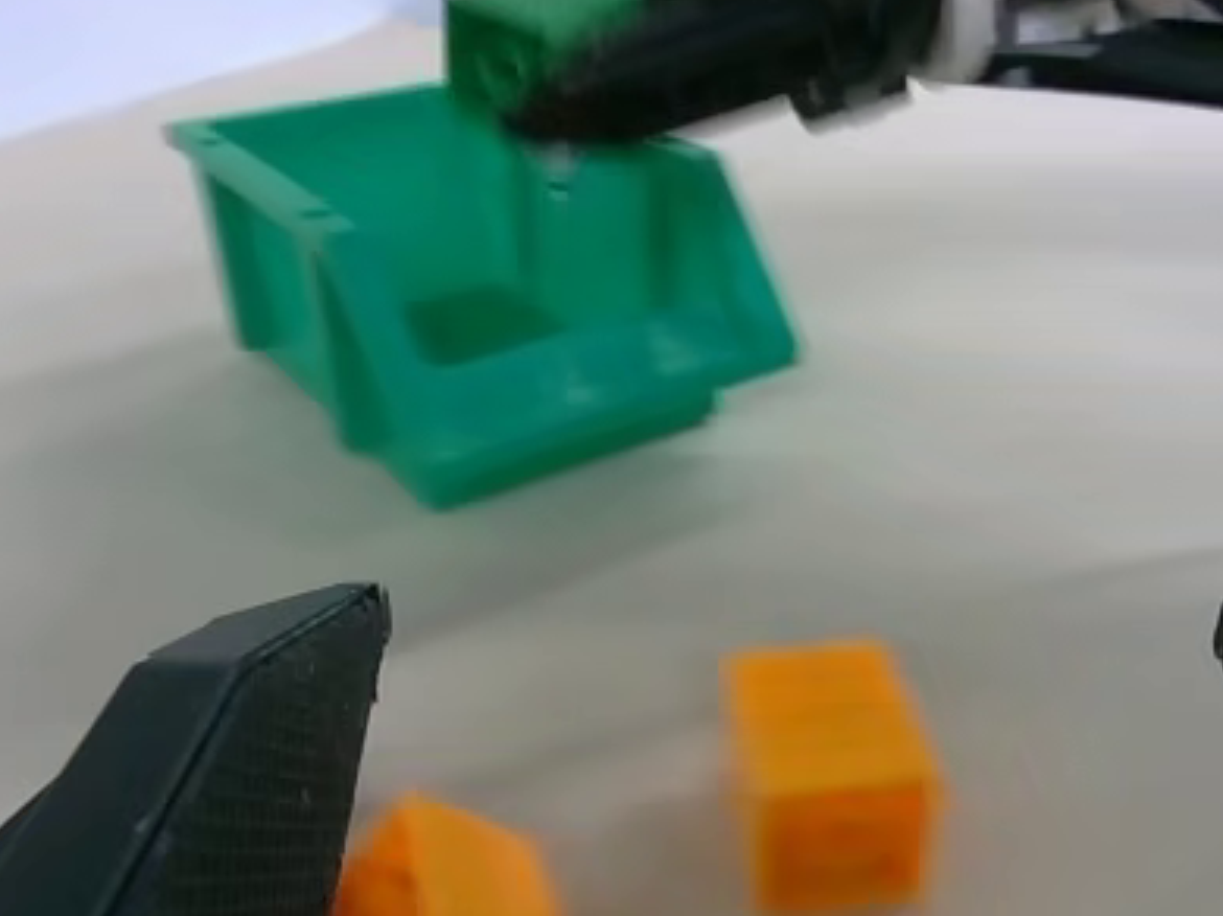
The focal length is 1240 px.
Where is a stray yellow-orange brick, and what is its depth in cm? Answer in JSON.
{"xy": [838, 773], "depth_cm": 20.3}
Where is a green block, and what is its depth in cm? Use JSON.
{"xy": [500, 308], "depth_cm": 42.0}
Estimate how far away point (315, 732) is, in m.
0.085
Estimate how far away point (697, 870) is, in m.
0.216
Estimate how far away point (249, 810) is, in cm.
7.2
